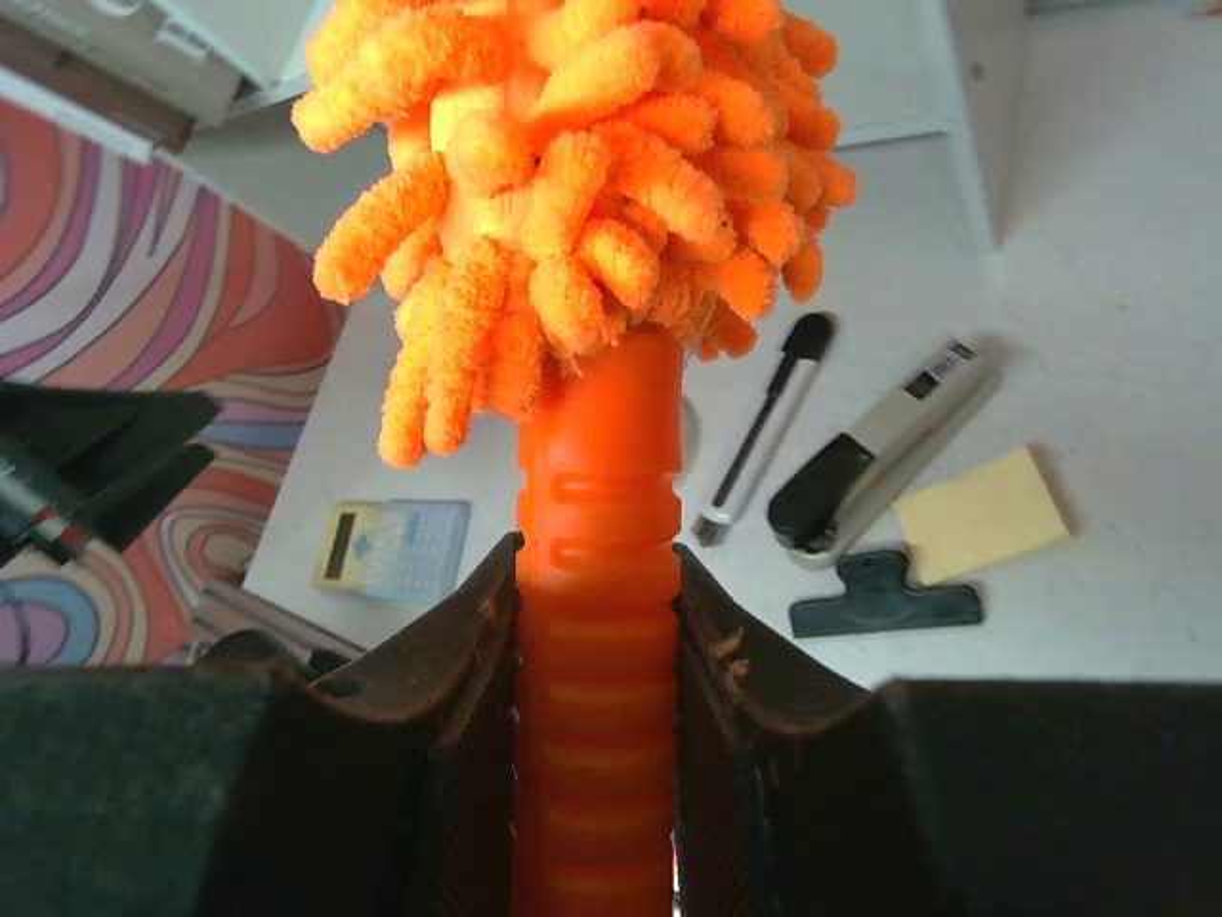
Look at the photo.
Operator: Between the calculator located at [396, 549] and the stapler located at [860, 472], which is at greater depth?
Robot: the calculator
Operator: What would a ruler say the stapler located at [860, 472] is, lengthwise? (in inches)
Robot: ~6 in
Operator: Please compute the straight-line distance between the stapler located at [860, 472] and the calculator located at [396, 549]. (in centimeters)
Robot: ~38 cm
